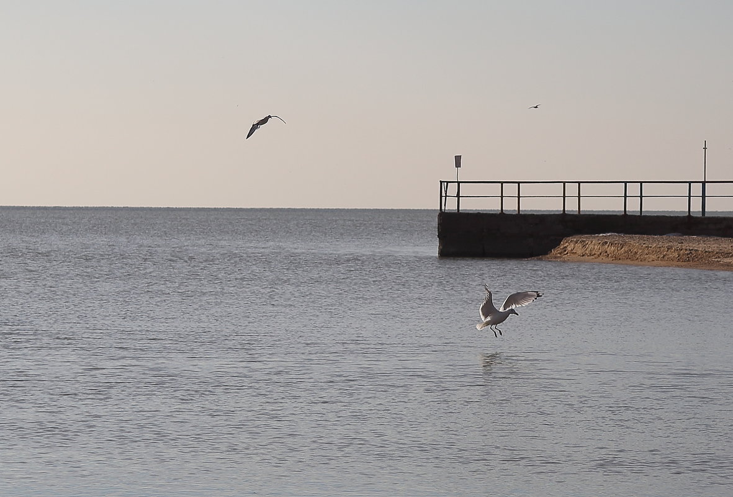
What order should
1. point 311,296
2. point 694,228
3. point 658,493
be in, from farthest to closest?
point 694,228, point 311,296, point 658,493

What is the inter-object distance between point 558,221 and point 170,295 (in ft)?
64.2

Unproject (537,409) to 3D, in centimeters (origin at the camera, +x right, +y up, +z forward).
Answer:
(164, -155, 1130)

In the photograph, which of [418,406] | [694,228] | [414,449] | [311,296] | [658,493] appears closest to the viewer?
[658,493]

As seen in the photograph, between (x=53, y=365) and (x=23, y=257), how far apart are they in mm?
40441

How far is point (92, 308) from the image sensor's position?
23.9 m

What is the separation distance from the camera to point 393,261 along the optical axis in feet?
153

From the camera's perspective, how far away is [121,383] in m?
12.9

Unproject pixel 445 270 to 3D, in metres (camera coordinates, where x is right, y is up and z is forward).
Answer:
(2.55, -0.70, 37.59)

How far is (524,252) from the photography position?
141ft

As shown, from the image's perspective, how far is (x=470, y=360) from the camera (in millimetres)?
15008

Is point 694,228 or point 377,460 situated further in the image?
point 694,228

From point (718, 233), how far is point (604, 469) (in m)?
35.0

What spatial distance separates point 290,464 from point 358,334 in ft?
29.8

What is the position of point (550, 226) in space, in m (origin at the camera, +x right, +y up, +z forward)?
(6.82, 0.80, 43.44)

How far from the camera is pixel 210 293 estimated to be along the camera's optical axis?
93.6 ft

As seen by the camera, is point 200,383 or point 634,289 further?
point 634,289

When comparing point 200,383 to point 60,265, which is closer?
point 200,383

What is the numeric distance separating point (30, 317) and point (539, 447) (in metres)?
14.0

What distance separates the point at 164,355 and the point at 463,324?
642 cm

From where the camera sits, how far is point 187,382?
42.6 feet

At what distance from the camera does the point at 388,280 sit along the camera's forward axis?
33.3 meters

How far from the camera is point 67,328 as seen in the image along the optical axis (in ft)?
62.8
